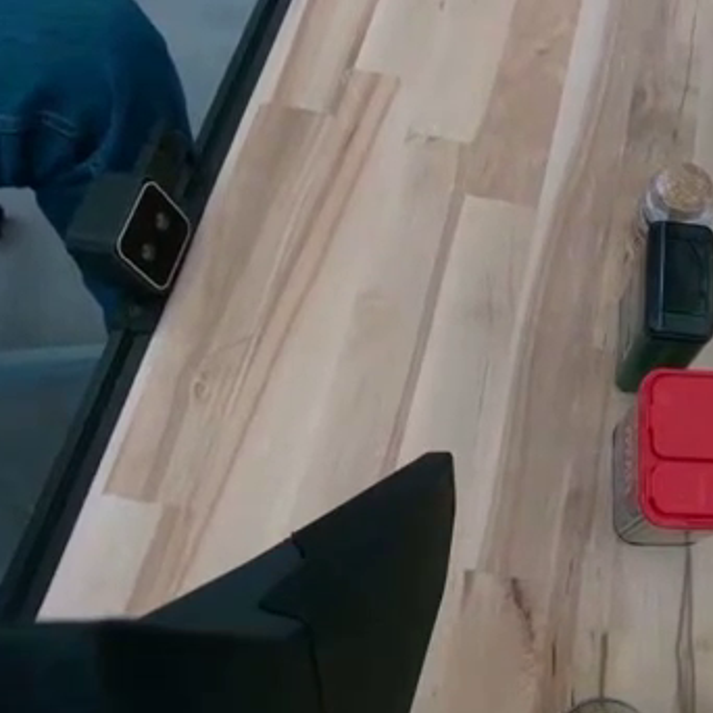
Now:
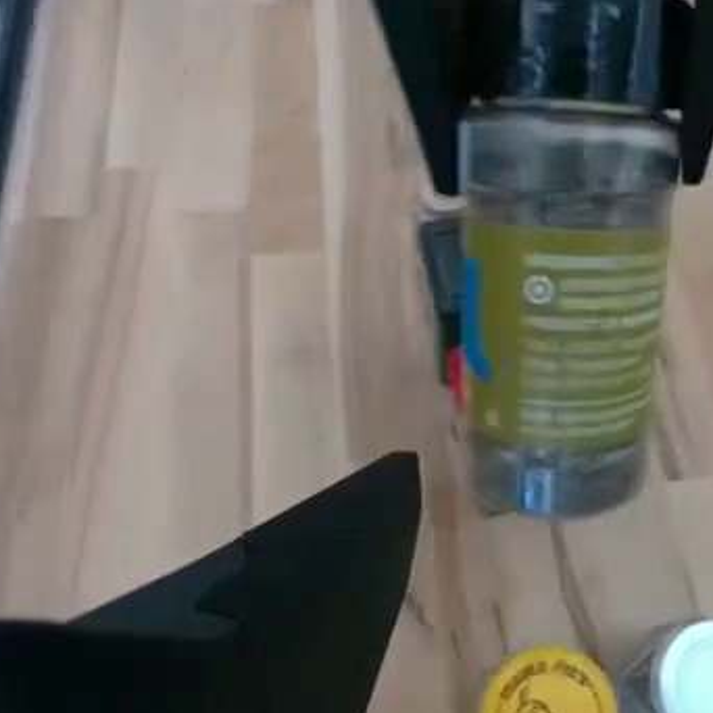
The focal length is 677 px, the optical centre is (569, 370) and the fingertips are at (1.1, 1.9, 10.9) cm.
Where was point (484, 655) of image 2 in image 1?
[579, 686]
